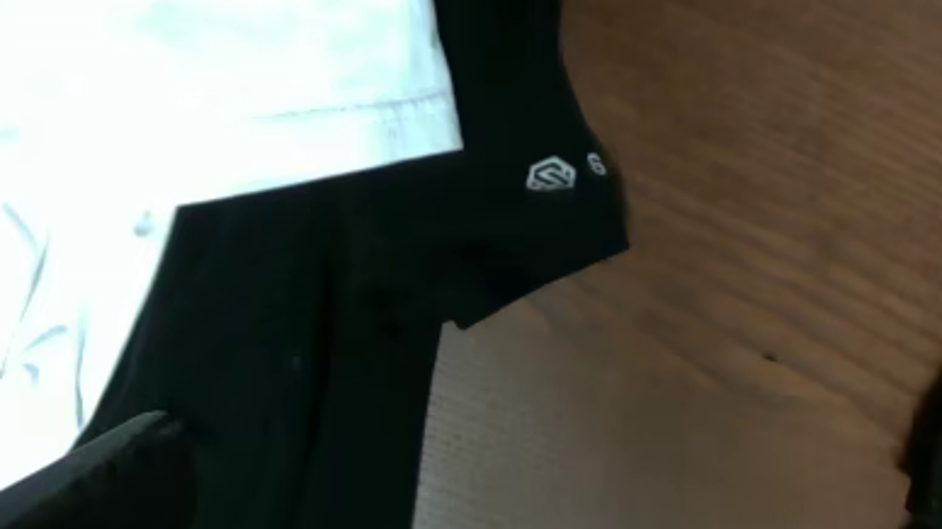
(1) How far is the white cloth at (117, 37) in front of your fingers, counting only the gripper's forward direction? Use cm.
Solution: It's 19.0 cm.
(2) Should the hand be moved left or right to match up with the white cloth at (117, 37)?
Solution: From what I can see, left.
